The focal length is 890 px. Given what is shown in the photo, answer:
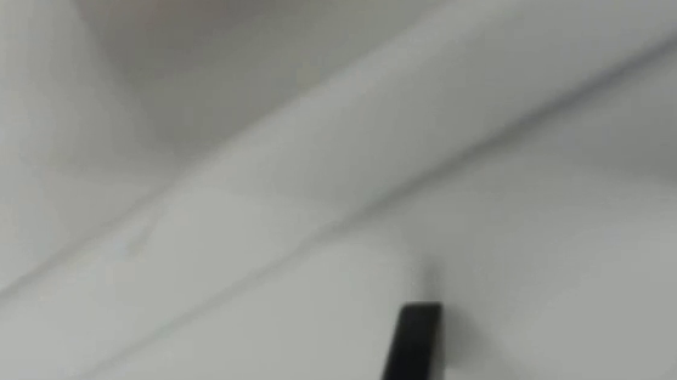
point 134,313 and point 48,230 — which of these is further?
point 48,230

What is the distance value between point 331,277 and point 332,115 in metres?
0.030

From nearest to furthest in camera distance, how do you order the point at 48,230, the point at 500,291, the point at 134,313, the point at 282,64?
the point at 500,291, the point at 134,313, the point at 282,64, the point at 48,230

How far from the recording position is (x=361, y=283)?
16.0 centimetres

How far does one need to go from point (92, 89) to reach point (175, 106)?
0.031 metres

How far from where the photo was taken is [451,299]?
15.6cm

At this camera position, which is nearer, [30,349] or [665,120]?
[665,120]

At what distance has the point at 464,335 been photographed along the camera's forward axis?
6.22 inches

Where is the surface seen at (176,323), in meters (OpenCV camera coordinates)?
(-0.029, 0.025, 0.172)

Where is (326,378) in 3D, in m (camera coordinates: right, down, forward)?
(-0.002, 0.035, 0.169)

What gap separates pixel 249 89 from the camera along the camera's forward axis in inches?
11.76

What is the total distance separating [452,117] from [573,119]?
0.063 ft

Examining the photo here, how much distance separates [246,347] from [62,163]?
0.190m

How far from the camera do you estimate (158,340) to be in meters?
0.175

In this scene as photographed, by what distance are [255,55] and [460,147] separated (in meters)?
0.159

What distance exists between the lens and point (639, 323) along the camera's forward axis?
0.147 meters

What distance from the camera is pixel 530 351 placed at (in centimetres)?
15.5

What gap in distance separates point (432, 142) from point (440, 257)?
21 mm

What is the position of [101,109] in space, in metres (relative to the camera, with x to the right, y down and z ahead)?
(-0.078, -0.027, 0.325)

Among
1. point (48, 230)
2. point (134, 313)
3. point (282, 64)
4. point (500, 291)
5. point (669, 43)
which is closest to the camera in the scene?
point (669, 43)

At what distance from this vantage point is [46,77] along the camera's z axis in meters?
0.331

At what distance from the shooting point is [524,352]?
15.5 cm
